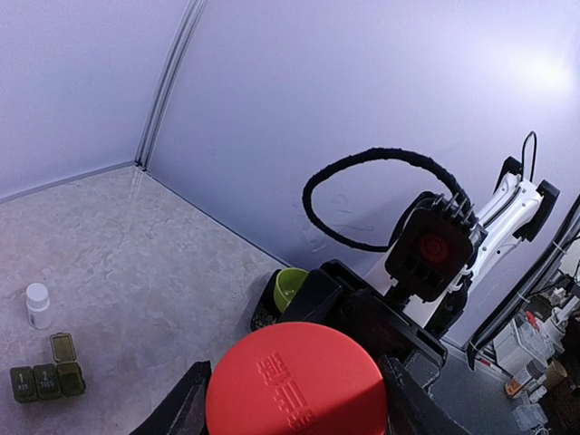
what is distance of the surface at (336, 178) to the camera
69.3 cm.
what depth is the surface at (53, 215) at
47.9 cm.
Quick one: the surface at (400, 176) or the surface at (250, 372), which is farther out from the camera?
The surface at (400, 176).
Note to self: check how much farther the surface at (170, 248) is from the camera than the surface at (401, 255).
42.1 cm.
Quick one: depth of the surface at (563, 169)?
51.1 cm.
